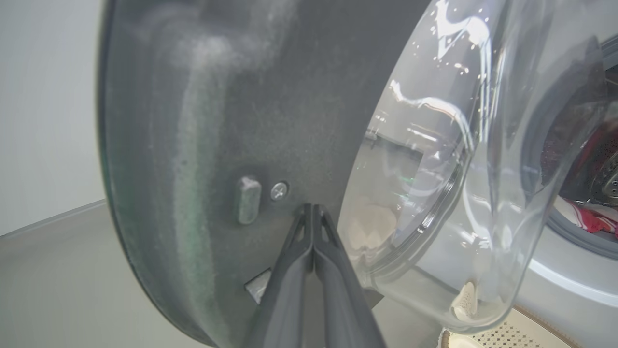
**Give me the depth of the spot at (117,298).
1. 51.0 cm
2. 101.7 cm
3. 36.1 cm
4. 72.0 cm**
1. 51.0 cm

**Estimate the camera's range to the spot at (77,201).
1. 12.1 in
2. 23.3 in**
2. 23.3 in

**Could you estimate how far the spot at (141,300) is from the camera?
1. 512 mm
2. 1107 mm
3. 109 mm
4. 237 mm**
1. 512 mm

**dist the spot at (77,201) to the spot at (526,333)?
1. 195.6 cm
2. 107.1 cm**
2. 107.1 cm

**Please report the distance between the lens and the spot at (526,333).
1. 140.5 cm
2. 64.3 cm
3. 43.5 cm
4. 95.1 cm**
3. 43.5 cm

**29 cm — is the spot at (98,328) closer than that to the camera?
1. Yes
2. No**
2. No

